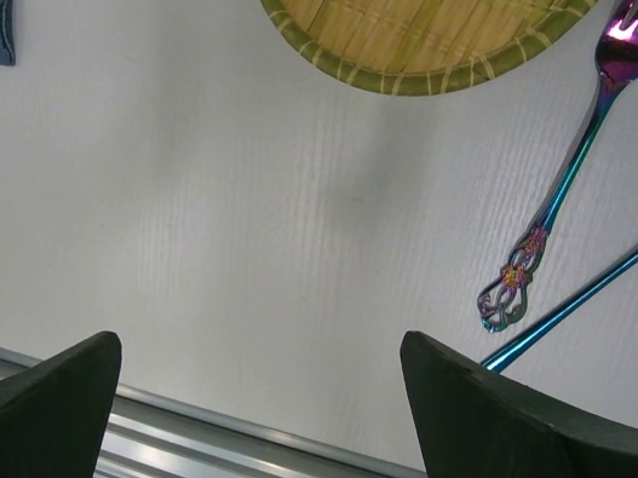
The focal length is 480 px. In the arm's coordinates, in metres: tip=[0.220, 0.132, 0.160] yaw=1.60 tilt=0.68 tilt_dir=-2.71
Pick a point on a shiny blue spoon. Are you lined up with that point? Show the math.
Shiny blue spoon: at (530, 335)
Going straight down, the gripper lands at: (336, 246)
Gap right in the picture ~ 0.114 m
Gap up in the picture ~ -0.045 m
Picture right, in the arm's axes = (cos(yaw), sin(yaw)) = (cos(1.60), sin(1.60)) = (-0.029, 1.000)
Picture up, in the arm's axes = (-sin(yaw), cos(yaw)) = (-1.000, -0.029)
Move = gap right * picture right + gap up * picture up = 0.114 * (-0.029, 1.000) + (-0.045) * (-1.000, -0.029) = (0.042, 0.115) m
Target = tip + move = (0.220, 0.132) + (0.042, 0.115) = (0.262, 0.247) m
Distance to move = sqrt(0.042**2 + 0.115**2) = 0.122 m
Lined up (within 0.02 m)? 0.122 >= 0.02, so no
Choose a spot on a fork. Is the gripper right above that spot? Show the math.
Fork: at (627, 47)
Going straight down, the gripper lands at: (336, 246)
Gap right in the picture ~ 0.132 m
Gap up in the picture ~ 0.104 m
Picture right, in the arm's axes = (cos(yaw), sin(yaw)) = (cos(1.60), sin(1.60)) = (-0.029, 1.000)
Picture up, in the arm's axes = (-sin(yaw), cos(yaw)) = (-1.000, -0.029)
Move = gap right * picture right + gap up * picture up = 0.132 * (-0.029, 1.000) + 0.104 * (-1.000, -0.029) = (-0.108, 0.129) m
Target = tip + move = (0.220, 0.132) + (-0.108, 0.129) = (0.112, 0.261) m
Distance to move = sqrt((-0.108)**2 + 0.129**2) = 0.168 m
Lined up (within 0.02 m)? 0.168 >= 0.02, so no
